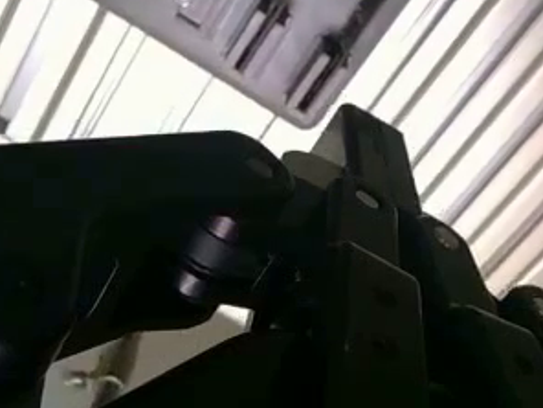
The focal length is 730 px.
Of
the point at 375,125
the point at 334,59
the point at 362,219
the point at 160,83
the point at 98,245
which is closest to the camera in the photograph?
the point at 98,245

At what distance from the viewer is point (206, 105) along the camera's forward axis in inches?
15.11

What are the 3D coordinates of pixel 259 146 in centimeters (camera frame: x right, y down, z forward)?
(-0.2, -1.0, 12.0)

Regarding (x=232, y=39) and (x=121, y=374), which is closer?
(x=232, y=39)

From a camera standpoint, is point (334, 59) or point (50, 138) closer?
point (334, 59)

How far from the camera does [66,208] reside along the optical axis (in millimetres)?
89

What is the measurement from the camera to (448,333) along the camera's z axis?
0.327 ft

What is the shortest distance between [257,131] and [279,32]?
2.67 inches

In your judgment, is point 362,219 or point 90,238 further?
point 362,219

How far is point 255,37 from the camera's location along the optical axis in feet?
1.093

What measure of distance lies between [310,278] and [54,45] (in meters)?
0.312

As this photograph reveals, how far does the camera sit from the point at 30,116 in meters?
0.397

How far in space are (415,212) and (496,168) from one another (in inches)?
10.75

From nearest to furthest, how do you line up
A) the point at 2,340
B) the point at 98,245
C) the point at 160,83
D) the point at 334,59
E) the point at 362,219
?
the point at 2,340 < the point at 98,245 < the point at 362,219 < the point at 334,59 < the point at 160,83

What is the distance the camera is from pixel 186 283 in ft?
0.355

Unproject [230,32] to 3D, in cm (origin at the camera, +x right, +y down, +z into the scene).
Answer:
(-2.0, -8.3, 34.9)

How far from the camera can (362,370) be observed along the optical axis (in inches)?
3.08

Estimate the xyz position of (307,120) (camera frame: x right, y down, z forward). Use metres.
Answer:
(0.019, -0.043, 0.373)

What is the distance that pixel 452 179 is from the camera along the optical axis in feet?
1.281

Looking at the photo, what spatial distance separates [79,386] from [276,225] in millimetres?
517

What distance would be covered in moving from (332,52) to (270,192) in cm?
24.5

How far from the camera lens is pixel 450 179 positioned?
391mm

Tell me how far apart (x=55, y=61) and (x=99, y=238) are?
1.022 ft
